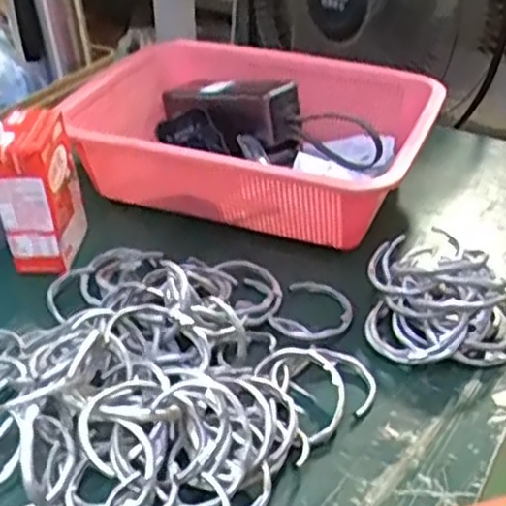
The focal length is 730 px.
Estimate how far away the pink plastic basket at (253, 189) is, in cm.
63.9
